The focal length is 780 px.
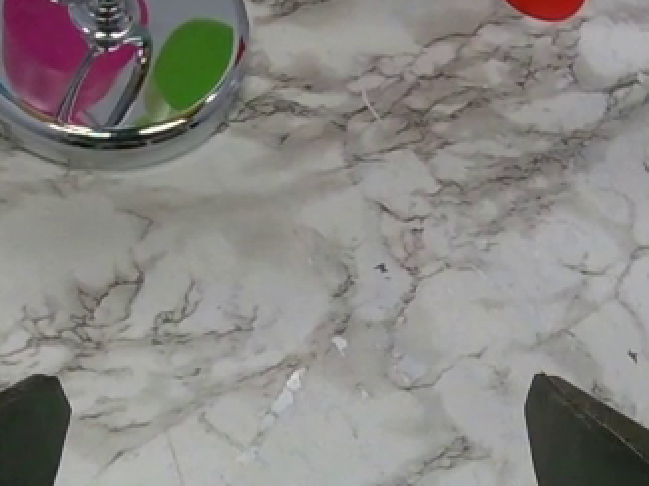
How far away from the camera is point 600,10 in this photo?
0.515 meters

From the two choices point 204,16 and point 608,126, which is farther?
point 608,126

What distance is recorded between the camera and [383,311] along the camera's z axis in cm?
39.4

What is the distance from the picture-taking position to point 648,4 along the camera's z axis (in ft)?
1.742

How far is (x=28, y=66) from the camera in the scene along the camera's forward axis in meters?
0.364

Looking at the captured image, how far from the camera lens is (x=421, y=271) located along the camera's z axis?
0.408 metres

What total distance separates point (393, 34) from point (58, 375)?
264 mm

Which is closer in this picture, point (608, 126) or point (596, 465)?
point (596, 465)

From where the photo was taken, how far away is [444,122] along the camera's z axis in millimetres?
446

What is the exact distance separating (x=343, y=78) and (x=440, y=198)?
8.5 centimetres

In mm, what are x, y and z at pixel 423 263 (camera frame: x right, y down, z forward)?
(52, 11, 411)

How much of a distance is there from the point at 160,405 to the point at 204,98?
14.9cm

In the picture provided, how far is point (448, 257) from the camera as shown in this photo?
41.6cm

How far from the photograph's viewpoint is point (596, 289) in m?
0.438

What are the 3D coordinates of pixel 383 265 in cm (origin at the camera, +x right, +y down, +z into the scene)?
(3.0, 1.2, 40.3)

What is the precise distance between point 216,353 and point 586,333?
205 millimetres

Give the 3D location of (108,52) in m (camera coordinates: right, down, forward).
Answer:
(-0.102, -0.090, 0.377)

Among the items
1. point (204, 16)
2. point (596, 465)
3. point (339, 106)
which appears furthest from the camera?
point (339, 106)

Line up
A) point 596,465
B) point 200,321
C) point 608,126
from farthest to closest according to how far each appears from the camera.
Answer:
1. point 608,126
2. point 200,321
3. point 596,465

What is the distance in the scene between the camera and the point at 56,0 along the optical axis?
0.372 meters

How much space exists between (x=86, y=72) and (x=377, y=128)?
0.505 ft

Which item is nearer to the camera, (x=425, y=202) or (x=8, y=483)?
(x=8, y=483)

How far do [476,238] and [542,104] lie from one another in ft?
0.343
